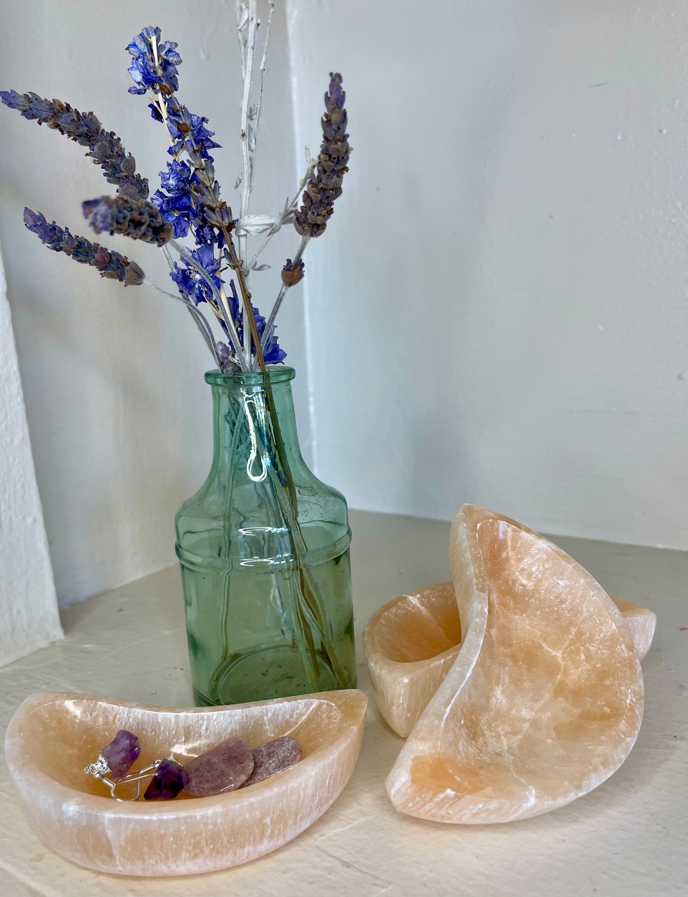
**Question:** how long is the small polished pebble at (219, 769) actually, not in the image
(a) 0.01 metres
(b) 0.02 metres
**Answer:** (b) 0.02 metres

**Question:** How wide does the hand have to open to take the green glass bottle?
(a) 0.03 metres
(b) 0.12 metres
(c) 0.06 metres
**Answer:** (c) 0.06 metres

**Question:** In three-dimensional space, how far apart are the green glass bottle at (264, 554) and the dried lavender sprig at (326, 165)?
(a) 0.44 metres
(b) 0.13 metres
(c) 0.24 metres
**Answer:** (b) 0.13 metres

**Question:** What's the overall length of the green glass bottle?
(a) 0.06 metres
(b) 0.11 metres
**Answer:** (b) 0.11 metres

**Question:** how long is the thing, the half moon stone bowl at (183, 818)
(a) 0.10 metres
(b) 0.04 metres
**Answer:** (a) 0.10 metres

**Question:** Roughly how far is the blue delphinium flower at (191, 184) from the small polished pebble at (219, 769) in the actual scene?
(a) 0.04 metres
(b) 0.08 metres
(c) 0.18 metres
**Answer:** (c) 0.18 metres

